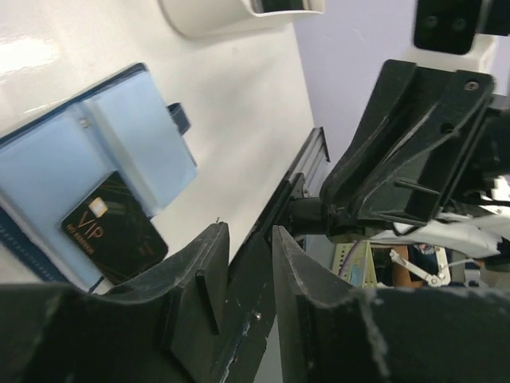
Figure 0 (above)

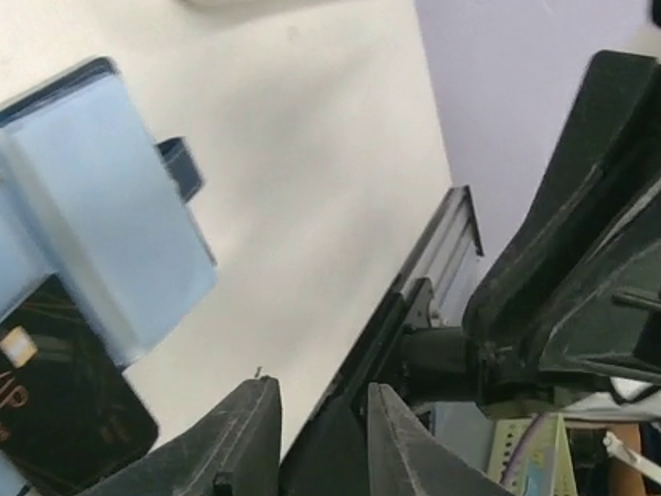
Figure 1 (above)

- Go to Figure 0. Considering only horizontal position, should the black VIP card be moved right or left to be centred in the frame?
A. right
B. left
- A
